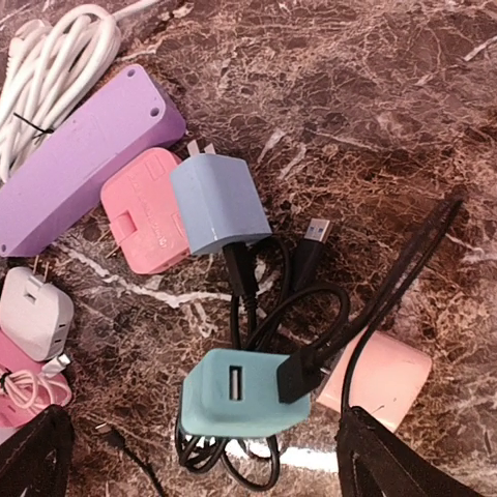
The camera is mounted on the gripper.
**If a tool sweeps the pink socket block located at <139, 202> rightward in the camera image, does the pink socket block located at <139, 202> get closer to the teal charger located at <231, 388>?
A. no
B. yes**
B

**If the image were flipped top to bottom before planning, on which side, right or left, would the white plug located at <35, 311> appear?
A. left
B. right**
A

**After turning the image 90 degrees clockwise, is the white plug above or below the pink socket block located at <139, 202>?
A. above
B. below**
A

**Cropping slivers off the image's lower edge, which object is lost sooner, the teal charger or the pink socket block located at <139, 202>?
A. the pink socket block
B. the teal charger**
B

